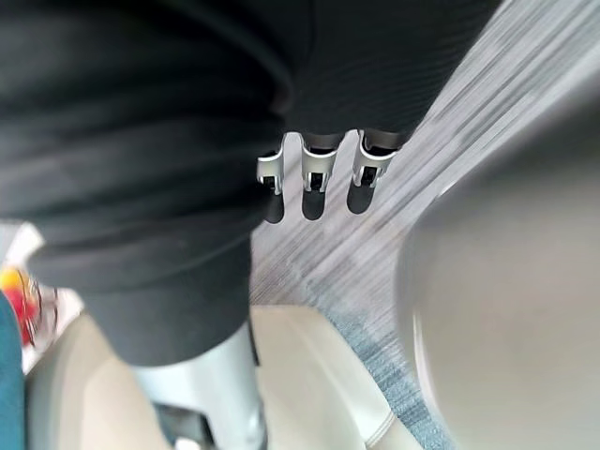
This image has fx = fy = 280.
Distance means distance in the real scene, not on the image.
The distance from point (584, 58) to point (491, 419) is 0.635 m.
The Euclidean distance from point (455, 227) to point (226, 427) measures 0.170 m.
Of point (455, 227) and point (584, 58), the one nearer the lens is point (455, 227).
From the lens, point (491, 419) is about 0.155 m away.
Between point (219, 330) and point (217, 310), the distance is 0.005 m.
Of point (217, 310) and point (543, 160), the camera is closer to point (217, 310).
